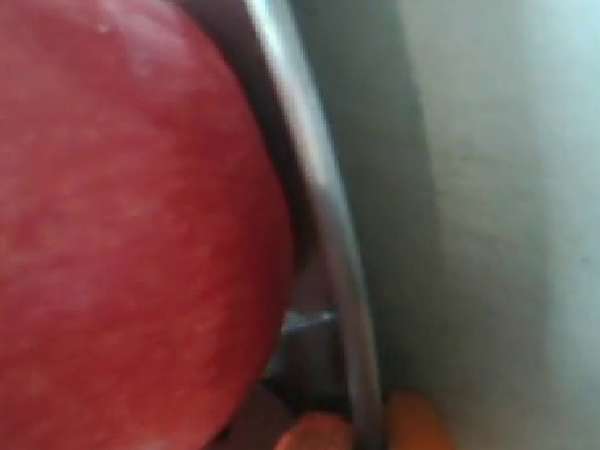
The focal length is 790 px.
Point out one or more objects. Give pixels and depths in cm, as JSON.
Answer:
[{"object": "red ball", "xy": [54, 245], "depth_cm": 8.8}]

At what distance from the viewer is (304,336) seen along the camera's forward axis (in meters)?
0.121

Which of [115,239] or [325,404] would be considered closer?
[115,239]

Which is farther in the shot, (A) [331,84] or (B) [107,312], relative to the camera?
(A) [331,84]

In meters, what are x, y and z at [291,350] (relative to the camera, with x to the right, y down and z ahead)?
(-0.001, 0.020, 0.124)

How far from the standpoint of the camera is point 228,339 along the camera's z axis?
0.324ft

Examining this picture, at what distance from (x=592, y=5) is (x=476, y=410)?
0.063 m

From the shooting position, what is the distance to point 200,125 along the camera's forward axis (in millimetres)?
97

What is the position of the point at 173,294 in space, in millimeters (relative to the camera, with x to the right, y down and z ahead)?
(-14, 8, 93)

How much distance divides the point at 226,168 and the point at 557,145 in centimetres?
3.9

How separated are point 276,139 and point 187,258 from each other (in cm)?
2.6

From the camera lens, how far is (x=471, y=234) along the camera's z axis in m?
0.105

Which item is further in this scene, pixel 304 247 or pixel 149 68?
pixel 304 247

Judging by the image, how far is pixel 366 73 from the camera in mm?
108

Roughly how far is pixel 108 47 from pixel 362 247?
0.049 metres

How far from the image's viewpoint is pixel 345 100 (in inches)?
4.45

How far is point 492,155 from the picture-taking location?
0.097 m

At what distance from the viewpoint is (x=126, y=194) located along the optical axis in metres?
0.091
